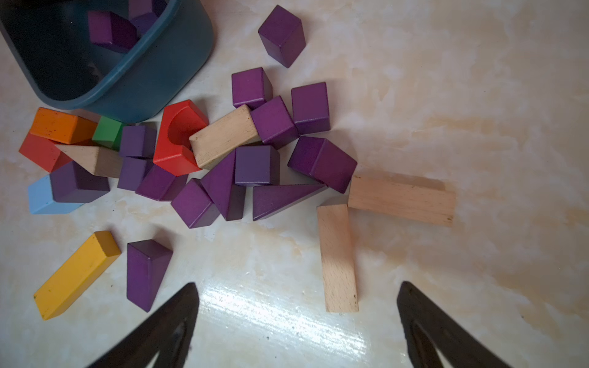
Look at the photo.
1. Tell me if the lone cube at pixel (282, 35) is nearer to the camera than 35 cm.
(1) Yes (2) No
1
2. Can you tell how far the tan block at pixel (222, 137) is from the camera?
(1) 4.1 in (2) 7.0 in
2
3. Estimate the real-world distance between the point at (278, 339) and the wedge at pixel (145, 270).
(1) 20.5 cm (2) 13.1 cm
2
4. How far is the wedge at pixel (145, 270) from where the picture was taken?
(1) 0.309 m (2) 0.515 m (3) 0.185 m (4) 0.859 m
3
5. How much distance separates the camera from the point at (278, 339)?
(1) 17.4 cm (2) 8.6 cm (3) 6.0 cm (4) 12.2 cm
1
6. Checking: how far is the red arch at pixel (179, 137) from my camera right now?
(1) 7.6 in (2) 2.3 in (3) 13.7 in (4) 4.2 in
1
